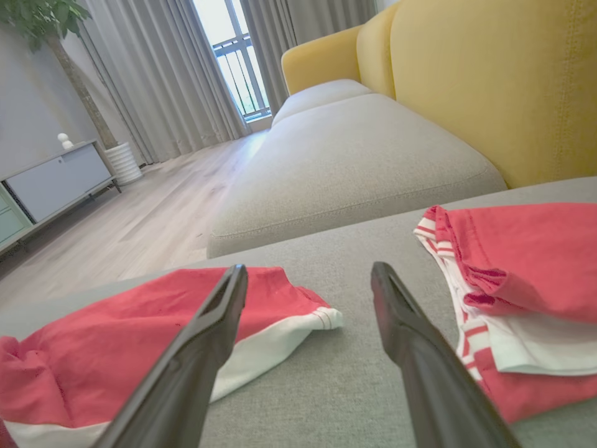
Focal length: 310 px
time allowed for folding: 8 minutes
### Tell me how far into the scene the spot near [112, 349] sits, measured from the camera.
Estimated at 0.208 m.

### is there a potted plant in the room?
yes, there's a tall one in a white pot over on the left.

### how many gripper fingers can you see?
you can see two gripper fingers.

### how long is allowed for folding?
8 minutes are allowed for folding.

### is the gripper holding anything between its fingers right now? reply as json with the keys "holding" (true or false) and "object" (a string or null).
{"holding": false, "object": null}

